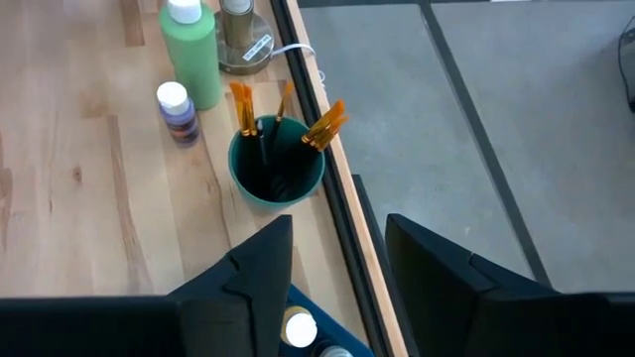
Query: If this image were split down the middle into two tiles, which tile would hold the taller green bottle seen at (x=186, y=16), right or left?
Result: left
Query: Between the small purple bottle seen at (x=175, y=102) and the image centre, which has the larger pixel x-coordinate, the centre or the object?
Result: the centre
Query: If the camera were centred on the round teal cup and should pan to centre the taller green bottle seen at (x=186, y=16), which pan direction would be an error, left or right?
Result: right
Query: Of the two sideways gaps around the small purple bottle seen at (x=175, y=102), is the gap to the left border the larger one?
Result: no
